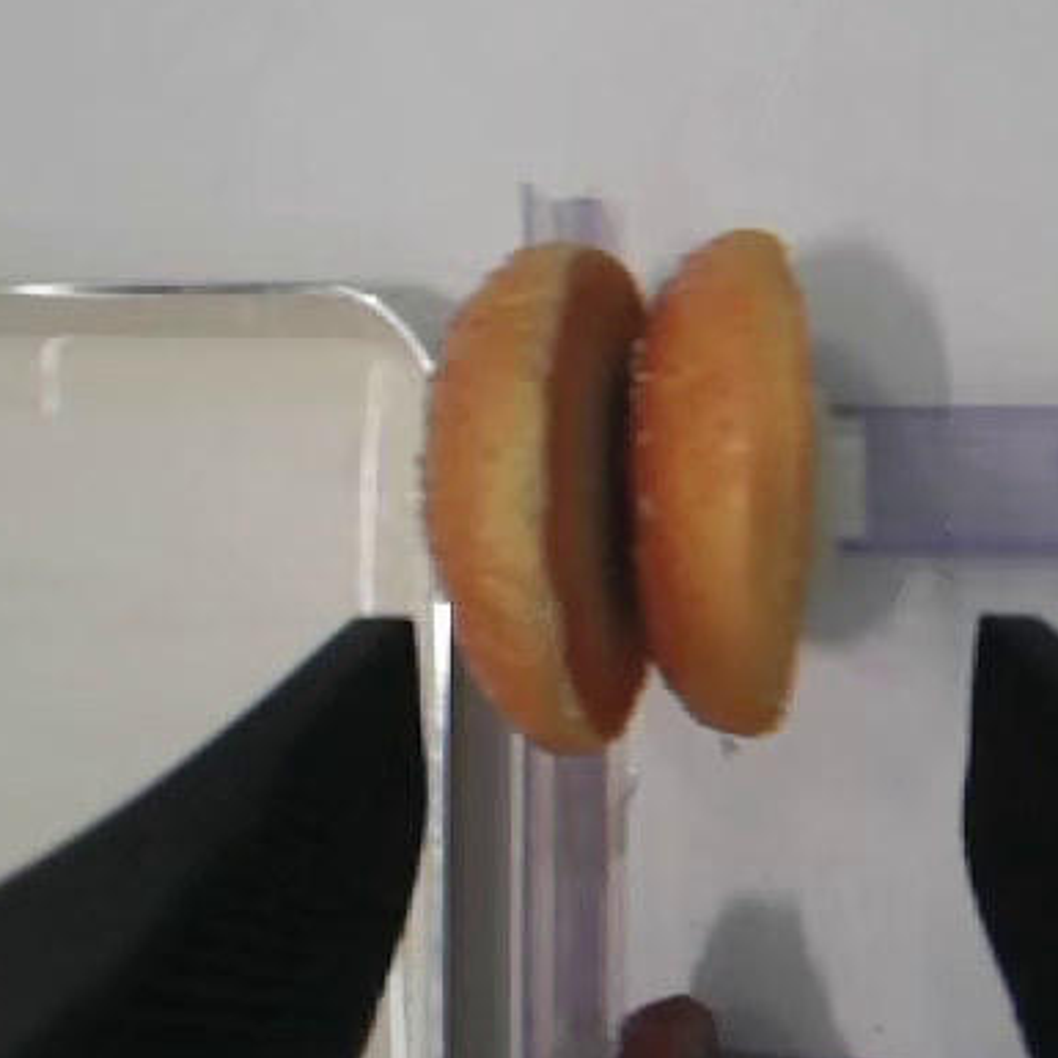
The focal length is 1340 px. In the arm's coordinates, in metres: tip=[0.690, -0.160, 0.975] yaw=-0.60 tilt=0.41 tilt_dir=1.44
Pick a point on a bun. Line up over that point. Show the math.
Bun: pixel (529, 476)
Spot straight below the gripper: (805, 575)
Gap right in the image ≈ -0.041 m
Gap up in the image ≈ 0.017 m
Image right, in the arm's axes = (cos(yaw), sin(yaw)) = (cos(-0.60), sin(-0.60)) = (0.825, -0.565)
Image up, in the arm's axes = (-sin(yaw), cos(yaw)) = (0.565, 0.825)
Move = gap right * image right + gap up * image up = -0.041 * (0.825, -0.565) + 0.017 * (0.565, 0.825) = (-0.024, 0.037) m
Target = tip + move = (0.690, -0.160) + (-0.024, 0.037) = (0.666, -0.123) m
Distance to move = sqrt((-0.024)^2 + 0.037^2) = 0.044 m
Already lined up (within 0.02 m)? 0.044 >= 0.02, so no
